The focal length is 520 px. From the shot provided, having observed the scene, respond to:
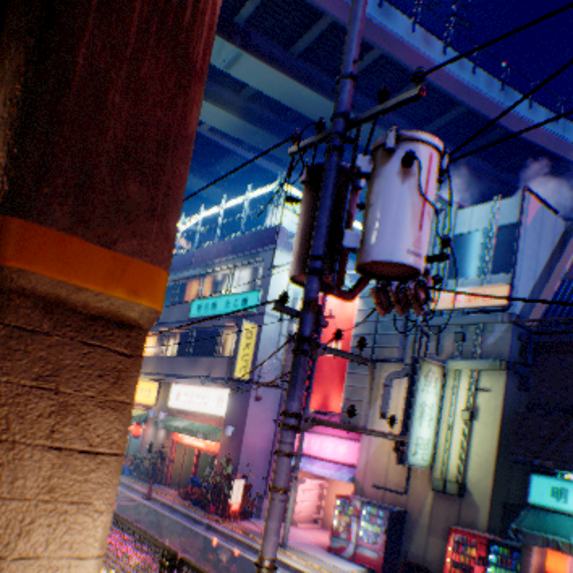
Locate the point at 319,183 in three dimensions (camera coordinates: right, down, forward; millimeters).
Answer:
(406, -1360, 7599)

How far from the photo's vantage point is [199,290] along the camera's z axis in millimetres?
27676

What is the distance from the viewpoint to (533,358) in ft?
42.4

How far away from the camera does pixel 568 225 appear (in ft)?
62.7

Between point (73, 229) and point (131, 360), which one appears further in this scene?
point (131, 360)

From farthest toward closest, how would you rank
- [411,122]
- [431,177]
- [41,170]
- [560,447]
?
1. [411,122]
2. [560,447]
3. [431,177]
4. [41,170]

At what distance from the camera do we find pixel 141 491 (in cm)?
2237

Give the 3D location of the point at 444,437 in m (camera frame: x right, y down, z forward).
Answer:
(4.95, 4.91, 16.71)

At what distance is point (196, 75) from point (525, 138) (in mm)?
36348

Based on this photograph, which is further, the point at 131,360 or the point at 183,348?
the point at 183,348

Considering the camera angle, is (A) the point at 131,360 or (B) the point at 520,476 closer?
(A) the point at 131,360

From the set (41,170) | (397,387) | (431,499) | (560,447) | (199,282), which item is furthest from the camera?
(199,282)

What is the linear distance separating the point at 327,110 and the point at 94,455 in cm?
3218

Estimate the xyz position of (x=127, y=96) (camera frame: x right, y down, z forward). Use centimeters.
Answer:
(-124, -142, 408)

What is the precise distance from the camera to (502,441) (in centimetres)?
1584

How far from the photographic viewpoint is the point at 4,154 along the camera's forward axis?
11.6 ft

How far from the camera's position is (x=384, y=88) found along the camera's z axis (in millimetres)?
7011

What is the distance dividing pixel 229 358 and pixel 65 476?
20.2 meters

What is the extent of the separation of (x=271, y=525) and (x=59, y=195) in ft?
14.2

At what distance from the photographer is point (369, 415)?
19161 mm

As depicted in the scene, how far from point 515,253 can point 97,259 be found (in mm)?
15664

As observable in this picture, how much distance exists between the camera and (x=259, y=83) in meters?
31.8

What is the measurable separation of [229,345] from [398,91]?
19.1 meters
